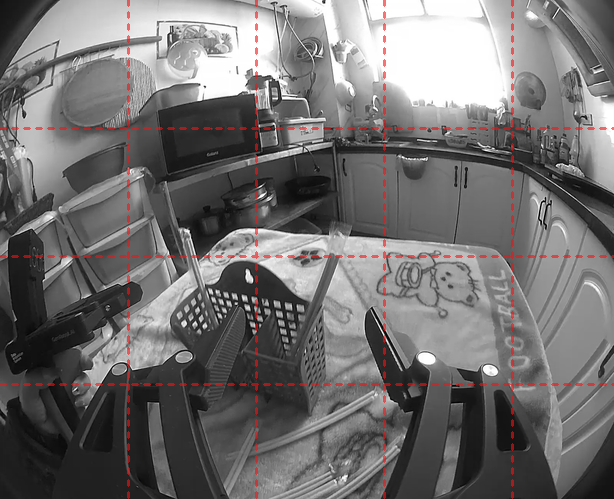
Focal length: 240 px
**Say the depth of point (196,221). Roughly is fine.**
1111 mm.

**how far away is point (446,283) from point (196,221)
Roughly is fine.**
1118 mm.

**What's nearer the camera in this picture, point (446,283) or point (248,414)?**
Point (248,414).

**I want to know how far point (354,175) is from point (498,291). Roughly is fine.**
1325 mm.

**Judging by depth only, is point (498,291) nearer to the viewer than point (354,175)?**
Yep.

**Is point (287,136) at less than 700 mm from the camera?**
Nope.

